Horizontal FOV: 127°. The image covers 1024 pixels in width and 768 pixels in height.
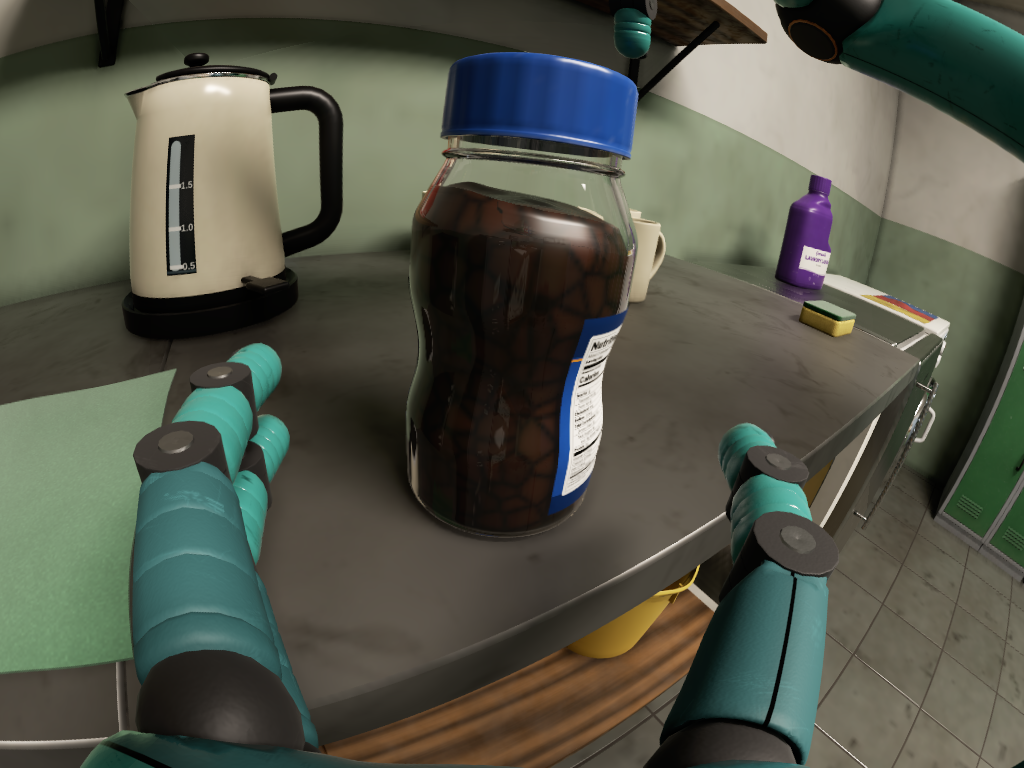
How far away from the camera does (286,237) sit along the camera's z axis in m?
0.386

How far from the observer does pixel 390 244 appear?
65.0 centimetres

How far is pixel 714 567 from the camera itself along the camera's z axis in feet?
3.425

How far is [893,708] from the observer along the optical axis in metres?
0.717

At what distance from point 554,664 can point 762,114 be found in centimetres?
140.9

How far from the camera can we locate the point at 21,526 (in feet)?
0.373

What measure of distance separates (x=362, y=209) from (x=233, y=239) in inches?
12.66

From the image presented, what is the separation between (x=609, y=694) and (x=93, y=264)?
108.3 cm

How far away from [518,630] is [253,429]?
10.2 centimetres

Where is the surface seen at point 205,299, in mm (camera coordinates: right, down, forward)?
(-245, -68, 309)

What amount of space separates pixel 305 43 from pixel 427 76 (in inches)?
7.26

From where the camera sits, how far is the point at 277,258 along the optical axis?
36.6 centimetres

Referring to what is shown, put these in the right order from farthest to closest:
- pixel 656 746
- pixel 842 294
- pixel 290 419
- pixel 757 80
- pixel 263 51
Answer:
1. pixel 842 294
2. pixel 757 80
3. pixel 656 746
4. pixel 263 51
5. pixel 290 419

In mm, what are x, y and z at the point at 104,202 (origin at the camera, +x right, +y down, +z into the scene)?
(-520, -232, 393)

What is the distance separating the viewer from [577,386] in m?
0.152

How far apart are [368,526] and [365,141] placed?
573 millimetres

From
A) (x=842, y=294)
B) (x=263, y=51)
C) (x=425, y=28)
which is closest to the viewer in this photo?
(x=263, y=51)

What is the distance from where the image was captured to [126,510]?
0.144 metres

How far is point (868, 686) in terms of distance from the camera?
0.802m

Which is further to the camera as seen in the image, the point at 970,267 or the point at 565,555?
the point at 970,267

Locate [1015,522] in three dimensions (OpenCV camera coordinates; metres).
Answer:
(2.165, 0.596, 1.057)

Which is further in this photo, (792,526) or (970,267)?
(970,267)

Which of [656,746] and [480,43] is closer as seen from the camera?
[480,43]
